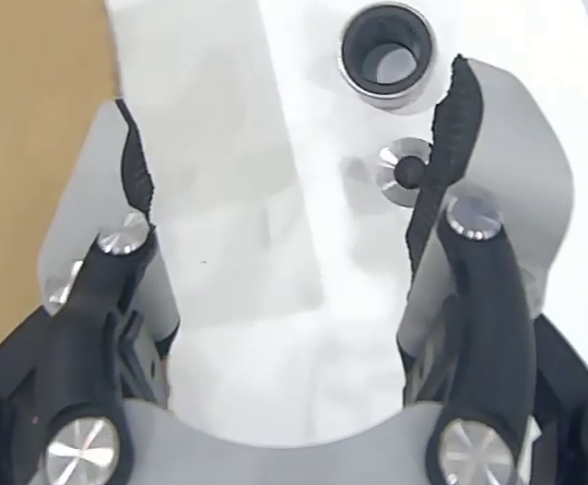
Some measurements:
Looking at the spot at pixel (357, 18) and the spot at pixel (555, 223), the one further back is the spot at pixel (357, 18).
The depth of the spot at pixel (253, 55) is 34.1 cm.
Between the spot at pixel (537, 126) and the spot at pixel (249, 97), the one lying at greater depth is the spot at pixel (249, 97).
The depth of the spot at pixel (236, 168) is 35.6 cm.
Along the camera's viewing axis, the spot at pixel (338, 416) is 36.6 cm out.
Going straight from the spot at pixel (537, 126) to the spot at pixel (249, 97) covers 27.7 cm.
